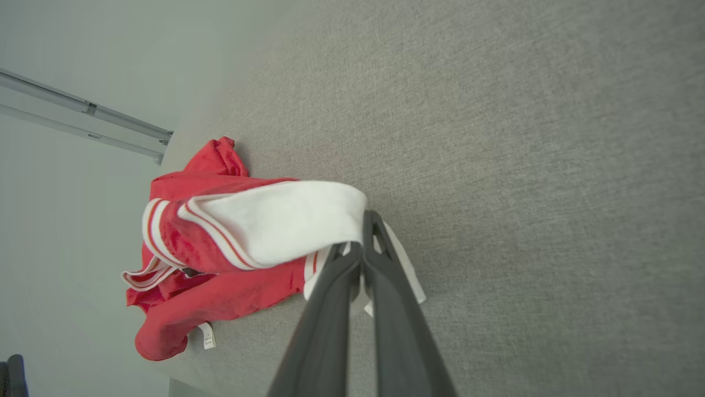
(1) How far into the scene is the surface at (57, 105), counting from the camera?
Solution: 87.0 cm
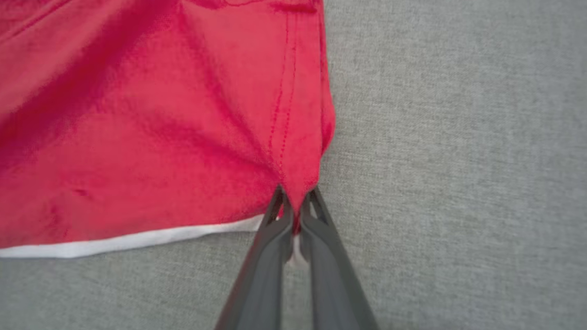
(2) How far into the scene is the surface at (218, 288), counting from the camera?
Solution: 11.3 cm
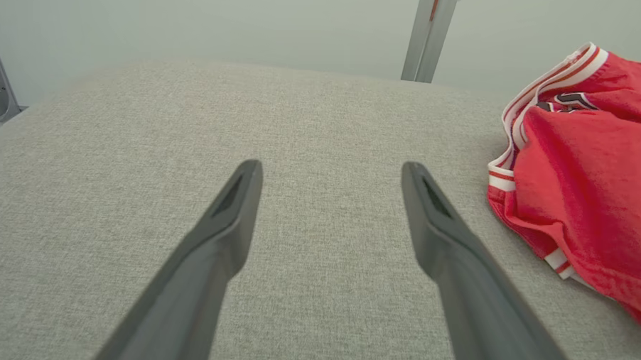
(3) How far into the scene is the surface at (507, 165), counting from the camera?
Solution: 28.6 cm
